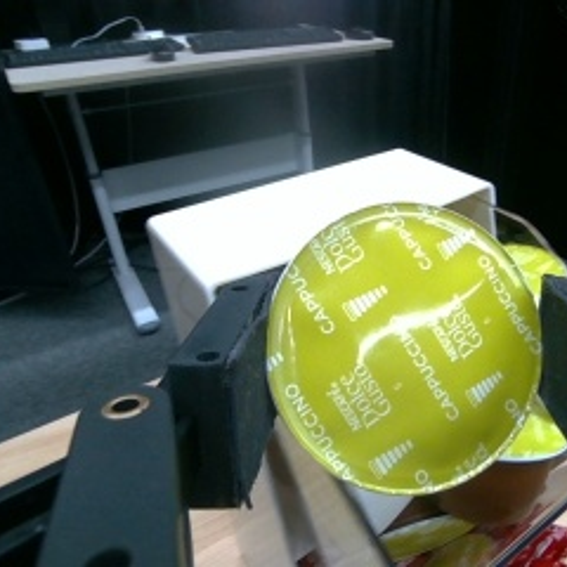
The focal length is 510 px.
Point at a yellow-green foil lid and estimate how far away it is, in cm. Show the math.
Location: (405, 320)
Endpoints: (268, 348), (539, 348)
Apparent size = 539 - 268 = 271 px
Actual size ≈ 4.7 cm
Distance from the camera = focal length * actual size / apparent size = 510 * 4.7 / 271 = 8.8 cm
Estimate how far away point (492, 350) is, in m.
0.09
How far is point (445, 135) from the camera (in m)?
1.50
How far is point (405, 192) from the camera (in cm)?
22.6
